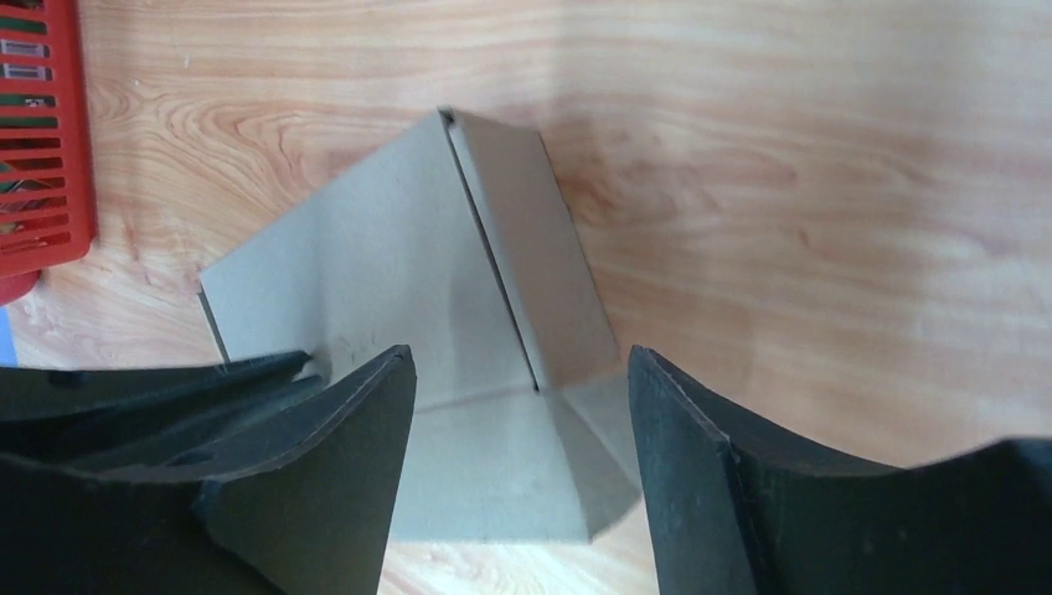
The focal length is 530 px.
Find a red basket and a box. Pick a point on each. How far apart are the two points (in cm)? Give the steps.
Red basket: at (45, 148), depth ≈ 37.3 cm
Box: at (426, 257), depth ≈ 17.5 cm
Offset in the image plane ≈ 31.9 cm
Depth offset = 37.3 - 17.5 = 19.8 cm
Total distance = sqrt(offset in the image plane^2 + depth offset^2) = sqrt(31.9^2 + 19.8^2) = 37.5 cm
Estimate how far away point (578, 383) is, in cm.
17.1
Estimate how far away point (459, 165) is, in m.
0.161
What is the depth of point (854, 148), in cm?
15.0
